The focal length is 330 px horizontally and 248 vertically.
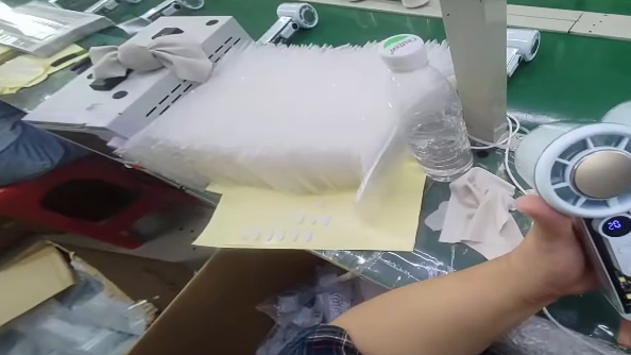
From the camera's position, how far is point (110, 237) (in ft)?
6.26

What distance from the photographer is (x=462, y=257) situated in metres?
0.32

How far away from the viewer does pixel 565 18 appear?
45.2cm

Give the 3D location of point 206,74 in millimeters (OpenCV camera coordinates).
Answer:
(-125, -171, 497)

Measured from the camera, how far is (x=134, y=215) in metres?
1.87

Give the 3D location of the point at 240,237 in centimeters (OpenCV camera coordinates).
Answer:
(-8.3, 9.8, 47.8)

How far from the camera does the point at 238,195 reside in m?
0.52

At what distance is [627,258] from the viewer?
0.12 meters

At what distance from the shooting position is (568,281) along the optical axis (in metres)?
0.17

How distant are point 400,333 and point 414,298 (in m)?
0.03

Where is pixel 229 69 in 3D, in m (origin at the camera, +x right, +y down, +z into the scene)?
(-0.099, -0.182, 0.492)

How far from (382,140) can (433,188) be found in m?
0.12

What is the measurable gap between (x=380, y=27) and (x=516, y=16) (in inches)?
14.87

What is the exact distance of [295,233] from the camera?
0.44 meters

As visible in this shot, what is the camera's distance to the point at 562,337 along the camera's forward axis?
9.06 inches

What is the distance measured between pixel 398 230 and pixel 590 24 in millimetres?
548
